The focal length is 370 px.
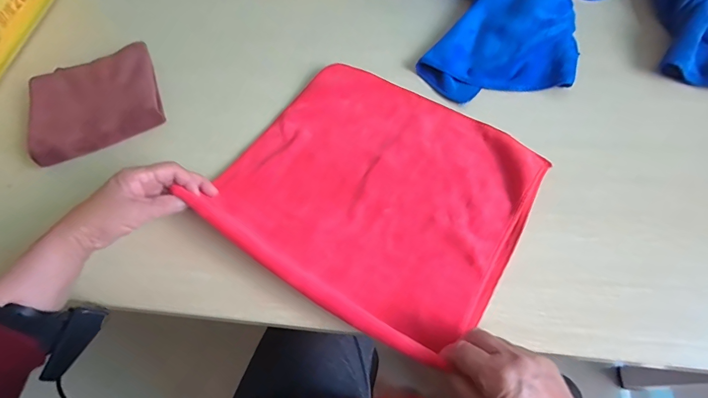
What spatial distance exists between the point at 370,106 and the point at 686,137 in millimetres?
386

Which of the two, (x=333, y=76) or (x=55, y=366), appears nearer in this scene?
(x=55, y=366)

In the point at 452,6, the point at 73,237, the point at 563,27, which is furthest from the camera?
the point at 452,6

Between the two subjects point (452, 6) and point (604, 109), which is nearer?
point (604, 109)

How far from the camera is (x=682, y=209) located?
39.9 centimetres

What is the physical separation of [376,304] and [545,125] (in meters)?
0.312

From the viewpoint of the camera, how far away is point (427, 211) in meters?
0.412

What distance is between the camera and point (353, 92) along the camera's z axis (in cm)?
50.9

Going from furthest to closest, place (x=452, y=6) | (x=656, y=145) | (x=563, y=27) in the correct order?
(x=452, y=6)
(x=563, y=27)
(x=656, y=145)

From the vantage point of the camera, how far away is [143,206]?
370 mm

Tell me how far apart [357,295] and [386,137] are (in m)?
0.206

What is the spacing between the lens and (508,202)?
0.408 m

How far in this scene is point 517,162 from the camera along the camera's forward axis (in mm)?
424

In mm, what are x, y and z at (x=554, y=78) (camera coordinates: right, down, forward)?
(270, -163, 495)

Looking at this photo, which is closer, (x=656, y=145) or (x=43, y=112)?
(x=656, y=145)

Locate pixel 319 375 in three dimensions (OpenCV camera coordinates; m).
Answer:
(-0.048, 0.245, 0.510)

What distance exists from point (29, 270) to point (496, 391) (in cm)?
40.2

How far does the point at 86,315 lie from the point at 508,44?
0.597 metres

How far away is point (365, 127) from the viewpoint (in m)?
0.480

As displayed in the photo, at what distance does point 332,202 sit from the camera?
43.0 cm

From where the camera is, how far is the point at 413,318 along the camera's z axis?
356 mm

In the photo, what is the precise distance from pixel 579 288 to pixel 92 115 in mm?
622

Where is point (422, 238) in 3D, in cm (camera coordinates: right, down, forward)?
(7.5, 4.2, 39.9)
